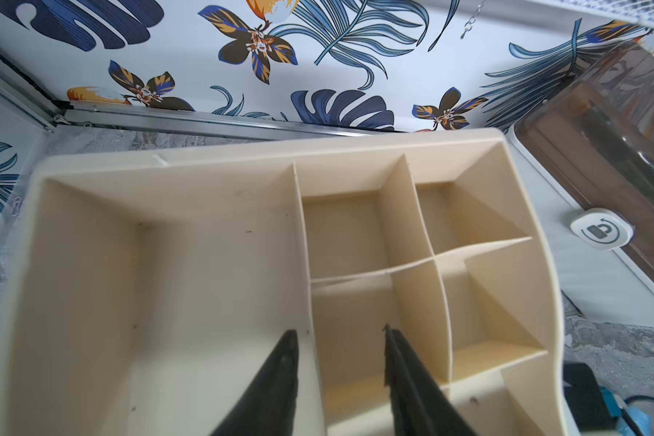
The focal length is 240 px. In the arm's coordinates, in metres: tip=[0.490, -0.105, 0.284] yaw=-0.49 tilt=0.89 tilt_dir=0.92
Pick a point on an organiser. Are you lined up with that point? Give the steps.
Organiser: at (171, 310)
Where the gripper would land if lowered vertically: (325, 335)
Error right in the picture ≈ -0.088 m
Error up in the picture ≈ 0.012 m
Picture right, in the arm's axes = (cos(yaw), sin(yaw)) = (cos(-0.49), sin(-0.49)) = (0.882, -0.471)
Picture up, in the arm's axes = (-sin(yaw), cos(yaw)) = (0.471, 0.882)
Move = error right × picture right + error up × picture up = -0.088 × (0.882, -0.471) + 0.012 × (0.471, 0.882) = (-0.072, 0.052) m
New position = tip + move = (0.490, -0.105) + (-0.072, 0.052) = (0.418, -0.053) m
Length of the move = √((-0.072)² + 0.052²) = 0.089 m
Lined up (within 0.02 m)? 0.089 ≥ 0.02, so no
